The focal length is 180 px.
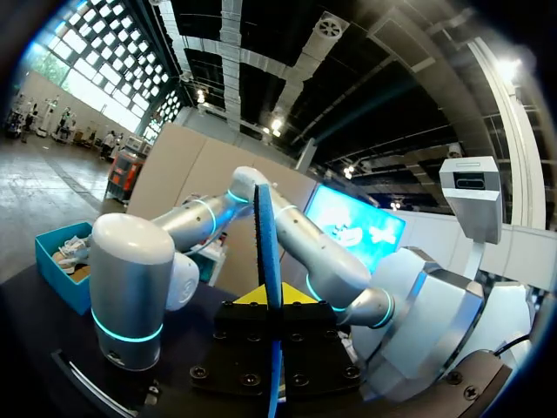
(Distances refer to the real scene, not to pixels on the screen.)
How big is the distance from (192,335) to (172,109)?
9.037 metres

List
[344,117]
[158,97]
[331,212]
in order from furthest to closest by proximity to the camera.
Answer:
[158,97], [344,117], [331,212]

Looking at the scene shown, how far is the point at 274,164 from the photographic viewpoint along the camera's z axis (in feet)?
7.271

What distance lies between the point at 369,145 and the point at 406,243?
444.5 centimetres

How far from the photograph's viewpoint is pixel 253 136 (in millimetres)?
7686

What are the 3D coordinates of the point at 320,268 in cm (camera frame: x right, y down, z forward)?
(9.0, 11.4, 36.2)

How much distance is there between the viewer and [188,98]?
6819 mm

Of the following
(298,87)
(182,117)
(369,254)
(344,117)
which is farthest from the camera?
(182,117)

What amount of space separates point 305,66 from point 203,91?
17.328ft

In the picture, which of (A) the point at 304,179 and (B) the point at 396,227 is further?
(A) the point at 304,179

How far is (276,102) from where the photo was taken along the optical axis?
5.838 metres

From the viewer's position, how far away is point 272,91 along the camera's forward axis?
5.391 meters

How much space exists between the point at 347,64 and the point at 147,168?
16.266 ft

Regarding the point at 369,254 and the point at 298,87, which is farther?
the point at 298,87

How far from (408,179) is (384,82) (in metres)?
3.977

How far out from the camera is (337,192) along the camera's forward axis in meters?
1.906

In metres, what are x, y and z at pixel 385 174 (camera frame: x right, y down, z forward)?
(4.340, -1.558, 6.388)

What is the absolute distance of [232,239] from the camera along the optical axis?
2.166m

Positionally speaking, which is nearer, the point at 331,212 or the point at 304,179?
the point at 331,212

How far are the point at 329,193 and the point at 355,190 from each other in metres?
6.587

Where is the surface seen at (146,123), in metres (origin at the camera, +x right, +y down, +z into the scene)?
(-5.290, -3.652, 5.406)

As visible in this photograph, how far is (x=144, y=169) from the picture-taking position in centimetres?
211.9

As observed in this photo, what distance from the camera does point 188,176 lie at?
2.196 metres
